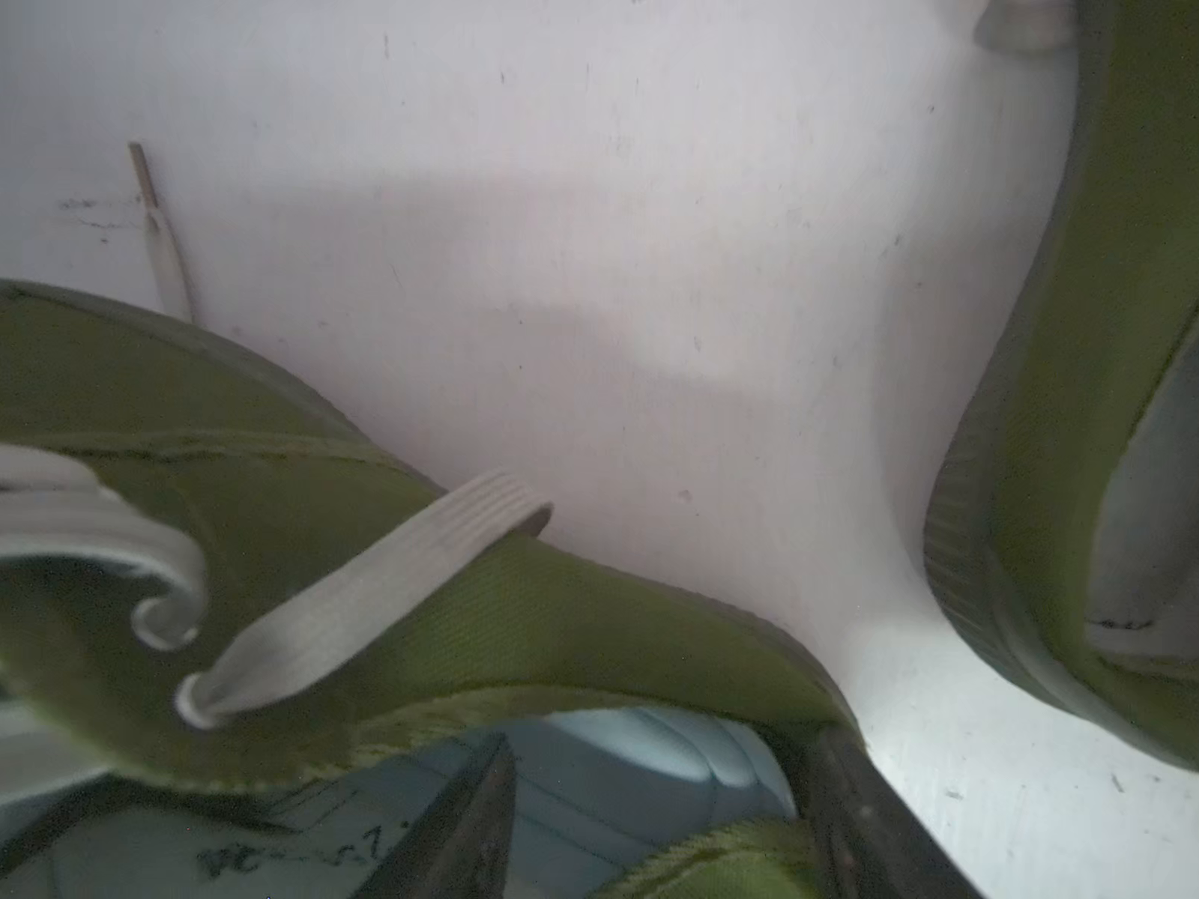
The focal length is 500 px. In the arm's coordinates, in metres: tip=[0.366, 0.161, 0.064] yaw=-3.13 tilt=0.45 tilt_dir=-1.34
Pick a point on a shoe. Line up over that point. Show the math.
Shoe: at (1185, 248)
Where the gripper would land: (655, 647)
Error right in the picture ≈ 0.088 m
Error up in the picture ≈ 0.085 m
Picture right, in the arm's axes = (cos(yaw), sin(yaw)) = (cos(-3.13), sin(-3.13)) = (-1.000, -0.012)
Picture up, in the arm's axes = (-sin(yaw), cos(yaw)) = (0.012, -1.000)
Move = error right × picture right + error up × picture up = 0.088 × (-1.000, -0.012) + 0.085 × (0.012, -1.000) = (-0.087, -0.086) m
New position = tip + move = (0.366, 0.161) + (-0.087, -0.086) = (0.279, 0.075) m
Distance to move = √((-0.087)² + (-0.086)²) = 0.122 m
Lined up before moving (within 0.02 m)? 0.122 ≥ 0.02, so no
